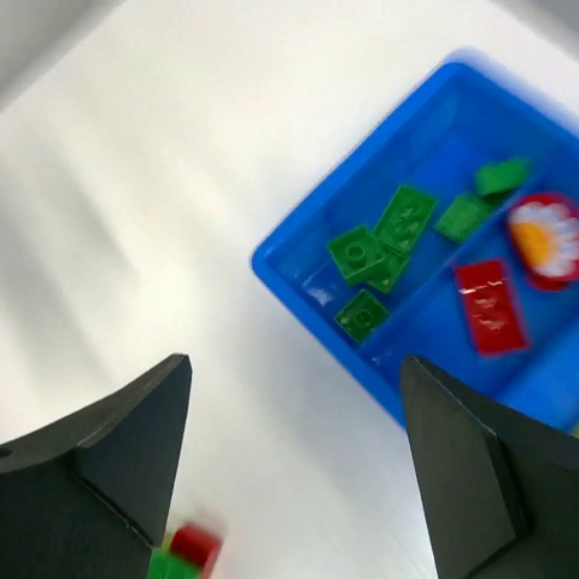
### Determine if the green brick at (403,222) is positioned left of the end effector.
no

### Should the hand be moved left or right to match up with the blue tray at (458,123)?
right

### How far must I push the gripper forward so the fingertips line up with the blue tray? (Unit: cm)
25.2 cm

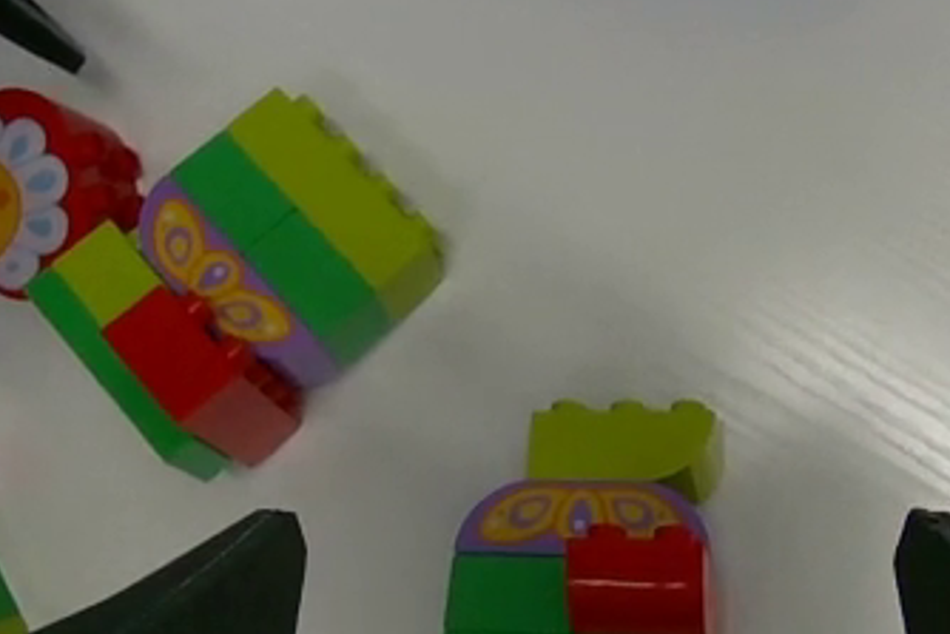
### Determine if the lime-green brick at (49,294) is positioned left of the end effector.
yes

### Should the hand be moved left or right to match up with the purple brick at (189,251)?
left

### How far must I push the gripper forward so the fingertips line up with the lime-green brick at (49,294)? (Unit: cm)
12.6 cm

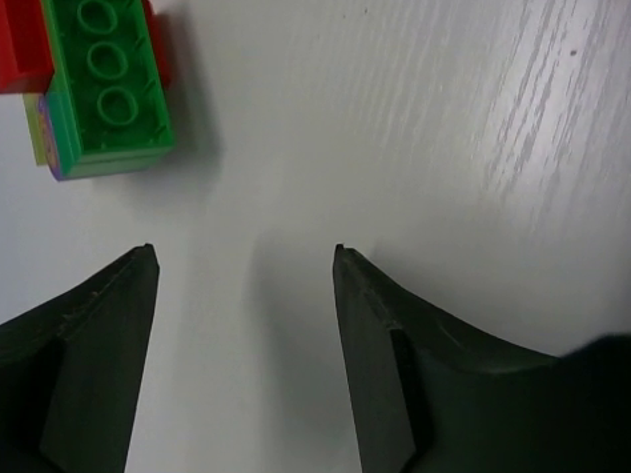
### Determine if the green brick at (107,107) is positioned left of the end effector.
yes

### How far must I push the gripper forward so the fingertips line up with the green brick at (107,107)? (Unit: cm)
4.8 cm

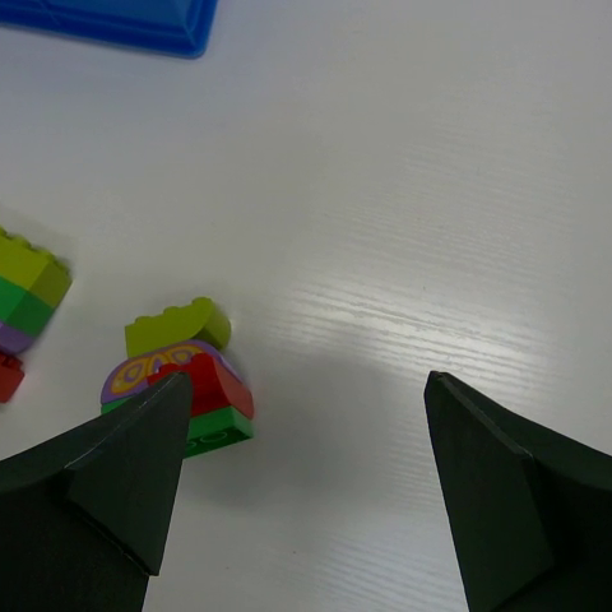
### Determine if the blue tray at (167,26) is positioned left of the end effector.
yes

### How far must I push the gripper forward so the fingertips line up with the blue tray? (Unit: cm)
21.3 cm

